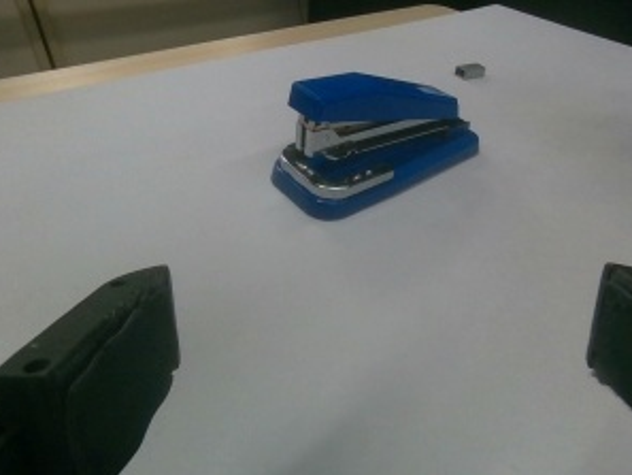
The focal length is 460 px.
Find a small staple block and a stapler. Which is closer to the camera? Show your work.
Small staple block: at (471, 71), depth ≈ 39.4 cm
Stapler: at (381, 130), depth ≈ 25.8 cm
Compare the depths: 25.8 < 39.4
Closer: stapler
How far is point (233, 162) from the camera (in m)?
0.276
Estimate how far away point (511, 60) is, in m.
0.438
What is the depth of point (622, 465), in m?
0.156
